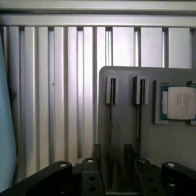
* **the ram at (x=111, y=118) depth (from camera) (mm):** 214
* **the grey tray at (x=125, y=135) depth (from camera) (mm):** 215
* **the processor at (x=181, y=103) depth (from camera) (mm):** 203
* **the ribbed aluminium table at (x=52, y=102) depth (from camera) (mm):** 226
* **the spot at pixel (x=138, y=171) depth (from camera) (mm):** 92
